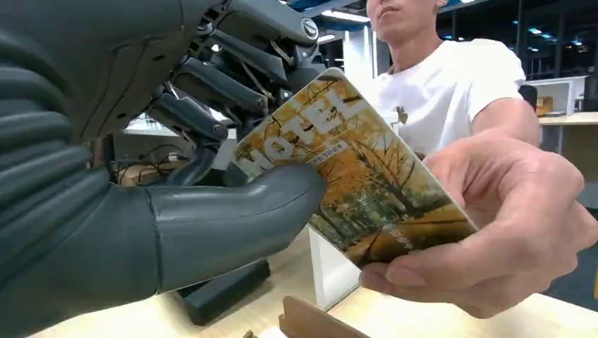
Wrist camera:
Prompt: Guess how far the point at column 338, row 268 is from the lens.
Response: Around 41.4 centimeters

